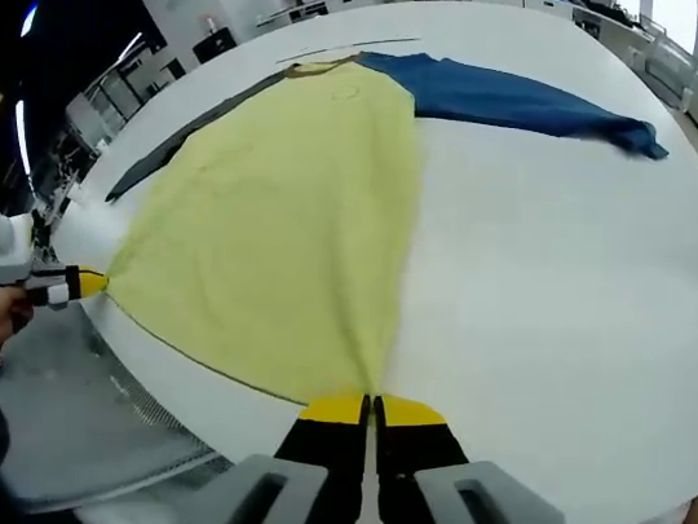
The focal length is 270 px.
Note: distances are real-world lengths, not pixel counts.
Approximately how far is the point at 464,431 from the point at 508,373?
3.5cm

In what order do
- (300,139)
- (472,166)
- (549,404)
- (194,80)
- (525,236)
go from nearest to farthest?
(549,404) < (525,236) < (472,166) < (300,139) < (194,80)

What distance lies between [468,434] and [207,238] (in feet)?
0.754

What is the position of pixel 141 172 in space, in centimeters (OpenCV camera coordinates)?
(-39.7, -17.0, 38.7)

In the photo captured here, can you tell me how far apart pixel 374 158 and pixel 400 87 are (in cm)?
11.7

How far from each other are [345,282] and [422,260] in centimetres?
4.4

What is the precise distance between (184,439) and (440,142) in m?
0.287

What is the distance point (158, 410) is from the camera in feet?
0.482

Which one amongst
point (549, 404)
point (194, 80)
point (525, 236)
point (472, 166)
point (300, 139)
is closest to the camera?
point (549, 404)

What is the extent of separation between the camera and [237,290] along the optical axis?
0.569 feet

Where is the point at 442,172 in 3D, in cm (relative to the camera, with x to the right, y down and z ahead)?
(6.4, -6.3, 17.5)

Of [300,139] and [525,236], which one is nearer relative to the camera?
[525,236]

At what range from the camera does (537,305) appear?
11.6 centimetres

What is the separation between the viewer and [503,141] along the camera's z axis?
0.576 feet

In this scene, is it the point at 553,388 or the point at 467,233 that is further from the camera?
the point at 467,233

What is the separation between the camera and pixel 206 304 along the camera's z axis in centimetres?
17.5

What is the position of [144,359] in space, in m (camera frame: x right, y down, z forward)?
(-0.177, 0.081, 0.174)

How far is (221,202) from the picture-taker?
0.227 meters

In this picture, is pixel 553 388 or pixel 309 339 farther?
pixel 309 339

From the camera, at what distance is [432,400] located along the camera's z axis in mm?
112

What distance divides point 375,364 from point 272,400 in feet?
0.204

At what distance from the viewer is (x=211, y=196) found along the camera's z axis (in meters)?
0.239

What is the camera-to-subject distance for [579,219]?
0.128 meters
